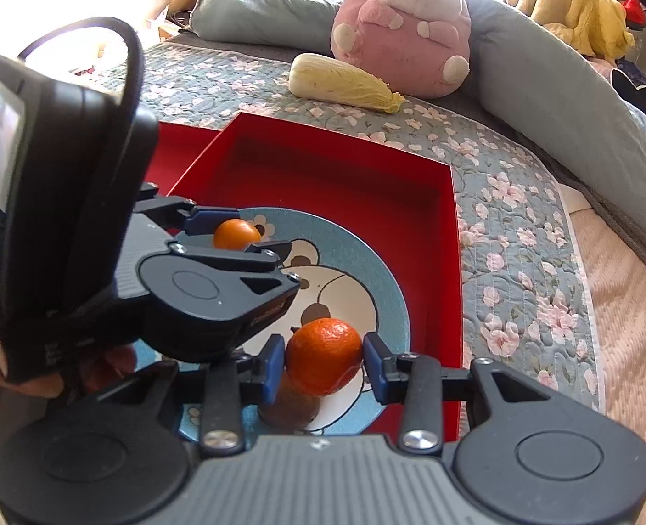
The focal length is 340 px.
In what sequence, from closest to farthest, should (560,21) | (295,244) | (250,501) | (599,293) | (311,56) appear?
(250,501) → (295,244) → (599,293) → (311,56) → (560,21)

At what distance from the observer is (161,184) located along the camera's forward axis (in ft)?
1.117

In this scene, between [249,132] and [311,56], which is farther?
[311,56]

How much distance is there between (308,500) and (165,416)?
4.1 centimetres

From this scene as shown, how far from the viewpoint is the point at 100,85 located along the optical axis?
0.510m

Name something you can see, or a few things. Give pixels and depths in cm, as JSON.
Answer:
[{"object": "small tangerine", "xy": [323, 361], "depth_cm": 12.8}, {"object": "dark brownish fruit", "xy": [291, 408], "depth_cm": 18.9}]

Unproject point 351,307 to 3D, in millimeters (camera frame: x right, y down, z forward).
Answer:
(22, 36, 272)

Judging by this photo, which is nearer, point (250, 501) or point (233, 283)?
point (250, 501)

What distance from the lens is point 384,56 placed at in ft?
1.897

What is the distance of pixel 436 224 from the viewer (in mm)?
329

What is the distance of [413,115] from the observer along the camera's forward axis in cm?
56.1

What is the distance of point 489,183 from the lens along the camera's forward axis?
1.449ft

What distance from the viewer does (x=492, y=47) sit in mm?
590

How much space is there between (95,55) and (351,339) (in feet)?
5.630

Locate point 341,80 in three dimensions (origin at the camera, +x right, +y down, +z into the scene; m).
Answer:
(0.031, -0.302, 0.510)

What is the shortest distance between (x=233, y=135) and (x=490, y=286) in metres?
0.309

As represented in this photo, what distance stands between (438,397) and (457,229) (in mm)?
221

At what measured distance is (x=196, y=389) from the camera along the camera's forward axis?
0.279 feet
